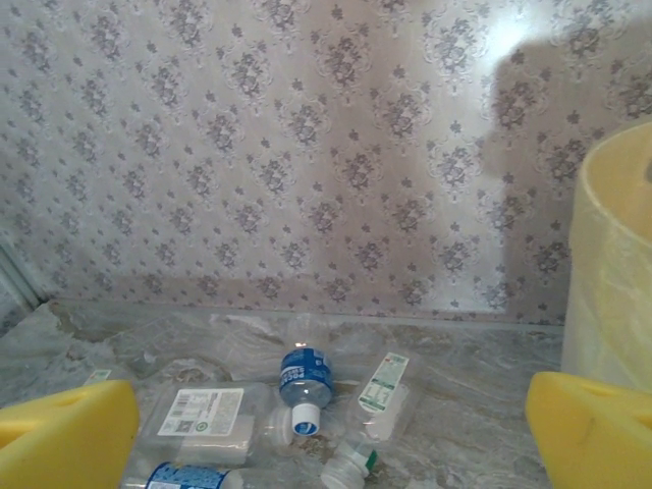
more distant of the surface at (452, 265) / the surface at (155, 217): The surface at (155, 217)
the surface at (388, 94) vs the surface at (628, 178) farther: The surface at (388, 94)
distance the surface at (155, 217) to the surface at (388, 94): 409 mm
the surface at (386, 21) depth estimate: 399 mm
